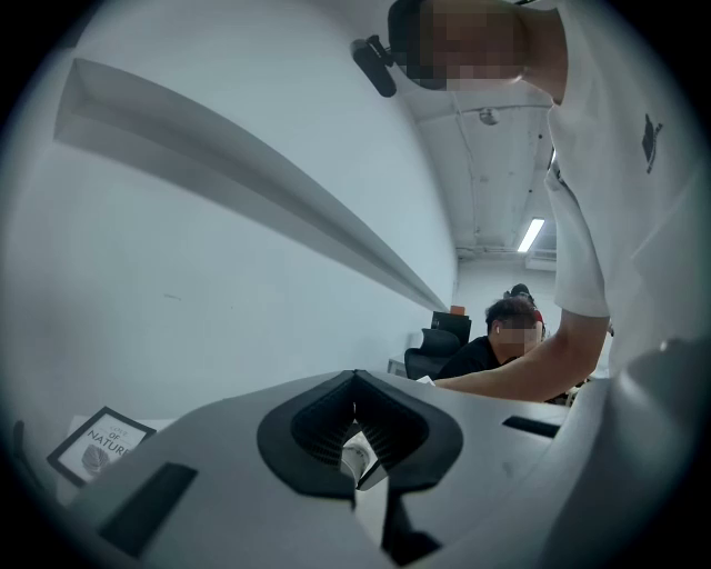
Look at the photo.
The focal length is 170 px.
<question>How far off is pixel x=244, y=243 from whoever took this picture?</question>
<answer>About 0.459 metres</answer>
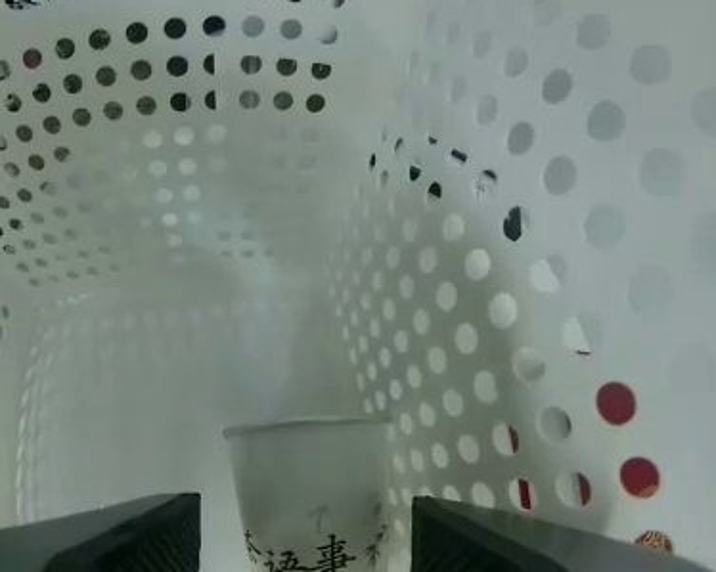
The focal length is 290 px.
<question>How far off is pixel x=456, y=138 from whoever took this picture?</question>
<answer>About 0.096 metres</answer>
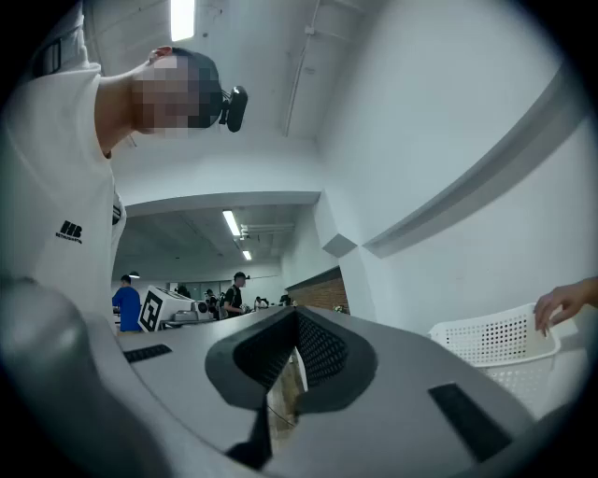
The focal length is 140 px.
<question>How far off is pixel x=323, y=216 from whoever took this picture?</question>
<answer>About 1.404 metres</answer>
